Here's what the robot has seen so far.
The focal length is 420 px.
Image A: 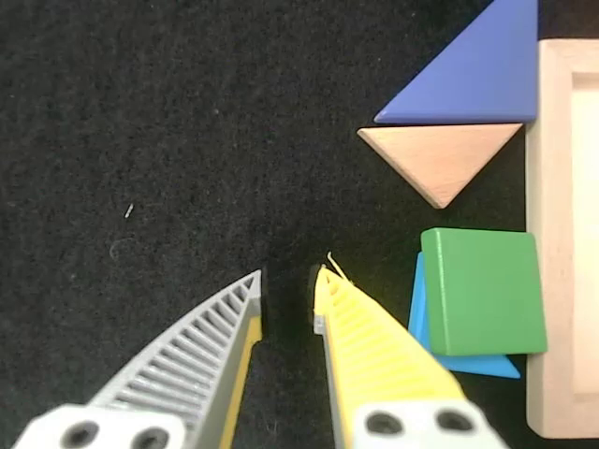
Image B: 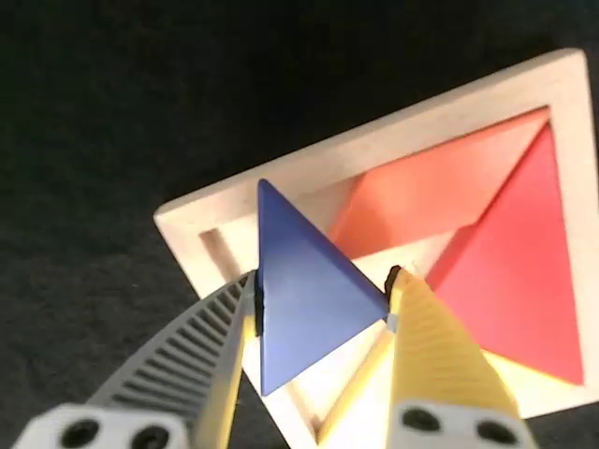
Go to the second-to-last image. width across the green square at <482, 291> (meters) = 0.034
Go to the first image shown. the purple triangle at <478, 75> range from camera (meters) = 0.128
